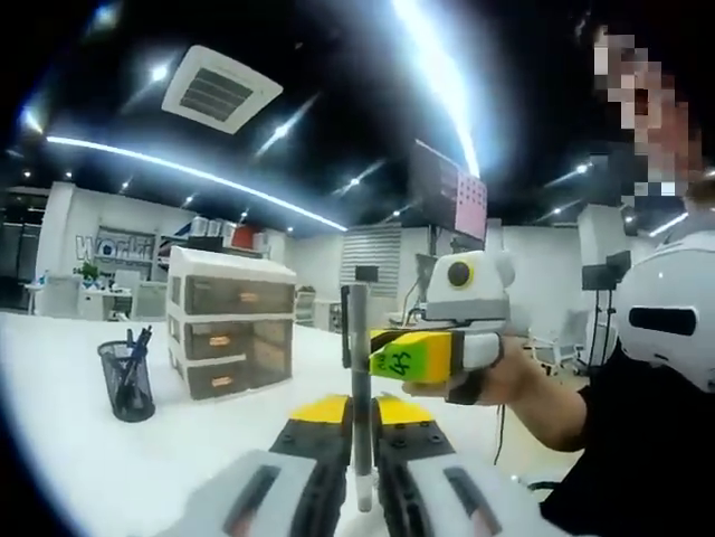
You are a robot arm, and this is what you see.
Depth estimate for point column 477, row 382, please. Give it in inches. 7.4 inches.
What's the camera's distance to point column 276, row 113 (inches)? 77.3 inches.
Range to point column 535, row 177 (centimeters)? 259.4 centimeters.
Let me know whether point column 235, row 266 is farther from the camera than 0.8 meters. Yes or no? No.
